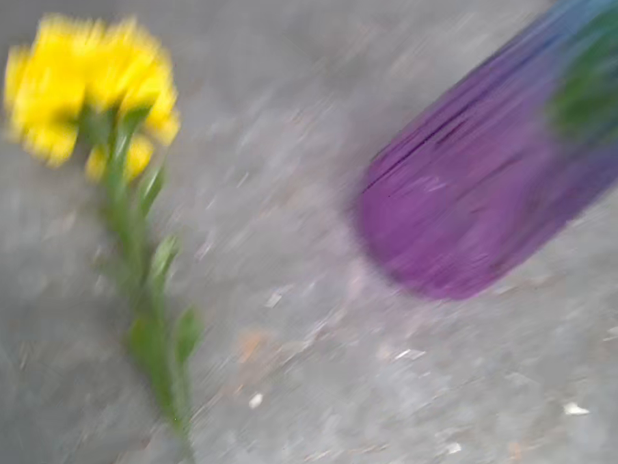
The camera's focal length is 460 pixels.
In this image, the depth of the spot at (305, 109) is roughly 0.324 m.
The spot at (333, 263) sits 0.284 m from the camera.
The z-distance from the camera to the spot at (50, 200) is 0.240 m.
